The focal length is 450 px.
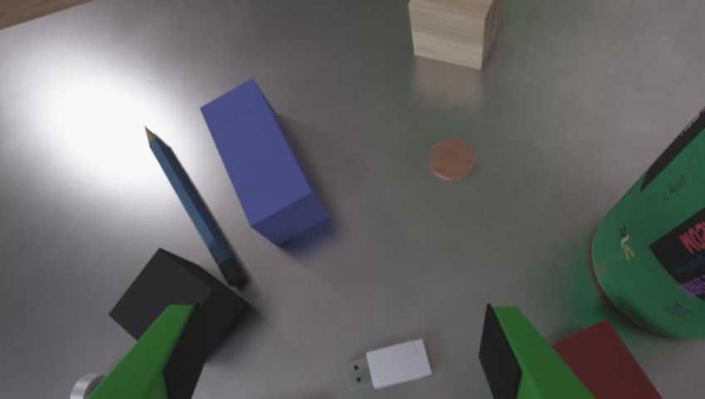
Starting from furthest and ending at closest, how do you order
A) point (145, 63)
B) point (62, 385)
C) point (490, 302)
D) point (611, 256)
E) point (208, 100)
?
point (145, 63), point (208, 100), point (62, 385), point (490, 302), point (611, 256)

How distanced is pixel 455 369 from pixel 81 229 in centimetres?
23.2

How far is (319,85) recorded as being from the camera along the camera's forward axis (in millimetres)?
281

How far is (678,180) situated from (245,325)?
7.68 inches

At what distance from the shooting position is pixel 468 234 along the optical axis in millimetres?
228

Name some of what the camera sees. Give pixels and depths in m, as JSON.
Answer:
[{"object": "pencil", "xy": [194, 211], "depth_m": 0.256}, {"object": "cube", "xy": [604, 364], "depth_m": 0.168}, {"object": "plug", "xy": [389, 366], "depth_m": 0.205}, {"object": "block", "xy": [263, 164], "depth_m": 0.227}, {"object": "coin", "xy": [452, 159], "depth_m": 0.243}]

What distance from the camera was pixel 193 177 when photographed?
0.275 meters

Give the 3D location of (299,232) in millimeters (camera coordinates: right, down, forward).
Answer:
(-29, 18, 247)

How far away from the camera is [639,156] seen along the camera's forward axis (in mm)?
225

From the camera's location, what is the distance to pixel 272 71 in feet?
0.961

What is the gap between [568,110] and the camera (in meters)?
0.241

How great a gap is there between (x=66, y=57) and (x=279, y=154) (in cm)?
22.4

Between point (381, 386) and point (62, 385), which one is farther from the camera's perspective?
point (62, 385)

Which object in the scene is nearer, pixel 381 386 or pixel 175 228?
pixel 381 386

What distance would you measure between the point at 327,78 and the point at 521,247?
15.1cm

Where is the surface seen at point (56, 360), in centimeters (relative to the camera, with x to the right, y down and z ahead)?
(-16.3, 8.8, 25.0)

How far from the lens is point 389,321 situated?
8.69 inches

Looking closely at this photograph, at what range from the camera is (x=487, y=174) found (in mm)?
238
